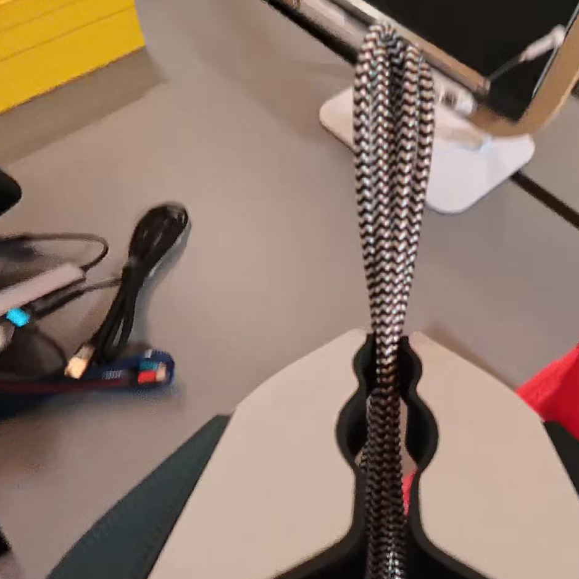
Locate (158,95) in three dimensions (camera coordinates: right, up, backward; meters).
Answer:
(-0.143, 0.221, -0.684)

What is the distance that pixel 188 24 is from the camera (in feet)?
2.52

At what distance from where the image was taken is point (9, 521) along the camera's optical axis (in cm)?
40.3

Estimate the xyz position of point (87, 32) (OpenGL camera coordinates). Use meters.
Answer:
(-0.215, 0.282, -0.682)

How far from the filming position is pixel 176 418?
434mm

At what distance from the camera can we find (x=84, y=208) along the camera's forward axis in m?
0.59

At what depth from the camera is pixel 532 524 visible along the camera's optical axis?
2.54 inches

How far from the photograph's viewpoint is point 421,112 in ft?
0.40

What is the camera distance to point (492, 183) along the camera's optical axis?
549 mm

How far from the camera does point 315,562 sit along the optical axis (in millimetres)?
65

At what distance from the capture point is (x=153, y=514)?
0.08m
